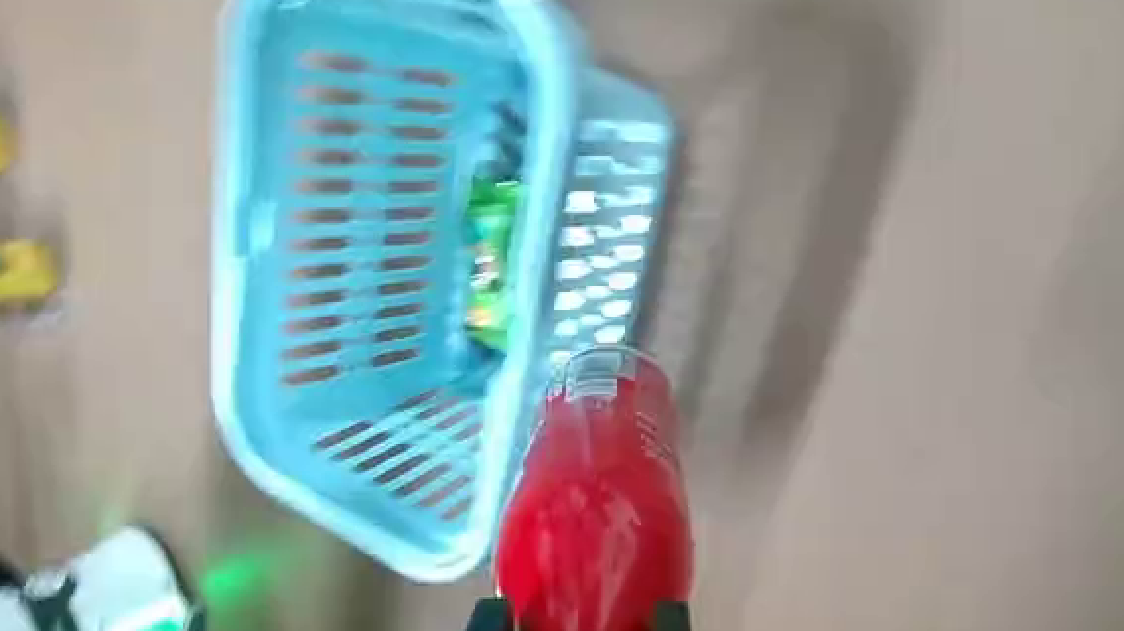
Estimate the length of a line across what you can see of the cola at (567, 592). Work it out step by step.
Real size ≈ 4.4 cm
Edge pixels: (497, 591), (688, 594)
Apparent size = sqrt((688 - 497)^2 + (594 - 591)^2) = 191 px
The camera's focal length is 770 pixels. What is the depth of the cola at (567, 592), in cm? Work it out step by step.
Distance = focal length * real size / apparent size = 770 * 4.4 / 191 = 17.7 cm
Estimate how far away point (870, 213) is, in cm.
45.1
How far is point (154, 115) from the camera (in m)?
0.767
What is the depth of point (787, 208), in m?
0.474
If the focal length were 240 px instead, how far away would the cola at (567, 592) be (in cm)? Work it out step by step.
Distance = focal length * real size / apparent size = 240 * 4.4 / 191 = 5.5 cm
